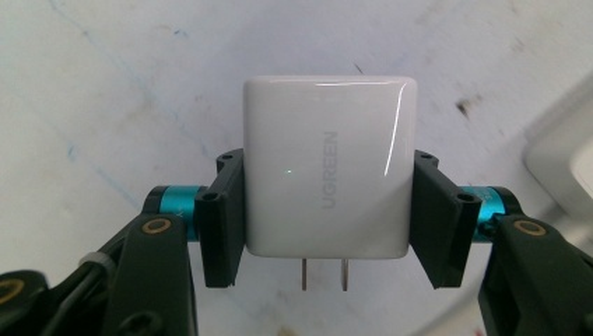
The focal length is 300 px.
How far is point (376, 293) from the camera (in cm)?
17.2
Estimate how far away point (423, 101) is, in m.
0.158
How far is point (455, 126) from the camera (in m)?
0.158
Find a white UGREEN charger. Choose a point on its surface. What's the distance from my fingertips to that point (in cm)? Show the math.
Where the fingertips would meet: at (324, 185), depth ≈ 11.2 cm
White UGREEN charger: at (327, 164), depth ≈ 8.9 cm
Forward = object depth - fingertip depth = 8.9 - 11.2 = -2.3 cm
Right of the fingertips ≈ -0.1 cm
Down from the fingertips ≈ -0.7 cm
Distance = √(forward² + right² + down²) = √((-2.3)² + (-0.1)² + (-0.7)²) = 2.4 cm
